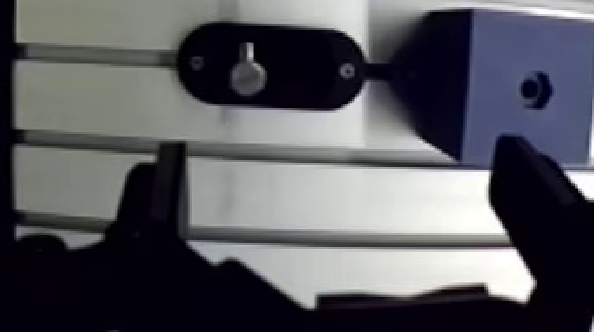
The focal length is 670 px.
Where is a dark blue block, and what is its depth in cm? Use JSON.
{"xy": [504, 82], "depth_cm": 30.3}
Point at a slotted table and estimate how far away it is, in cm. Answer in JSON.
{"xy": [121, 13], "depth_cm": 37.1}
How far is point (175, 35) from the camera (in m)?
0.372
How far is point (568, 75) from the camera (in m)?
0.302
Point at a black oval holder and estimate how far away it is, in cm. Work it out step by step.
Position in the image: (310, 70)
Opposite edges: (173, 60), (369, 72)
Size in pixels = sqrt((369 - 173)^2 + (72 - 60)^2) = 196 px
Real size: about 10.8 cm
Depth = focal length * real size / size in pixels = 670 * 10.8 / 196 = 36.9 cm
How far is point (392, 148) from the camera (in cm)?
37.6
